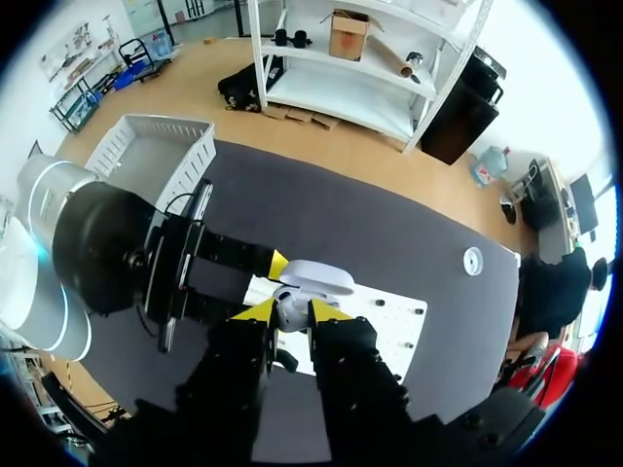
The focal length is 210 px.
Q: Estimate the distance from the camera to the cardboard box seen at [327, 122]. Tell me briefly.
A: Close to 1358 mm.
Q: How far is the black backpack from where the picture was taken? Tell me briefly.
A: About 1283 mm.
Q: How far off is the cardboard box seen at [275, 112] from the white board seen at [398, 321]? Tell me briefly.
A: It comes to 1530 mm.
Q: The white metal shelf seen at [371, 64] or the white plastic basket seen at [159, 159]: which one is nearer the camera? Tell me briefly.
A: The white plastic basket, it seems.
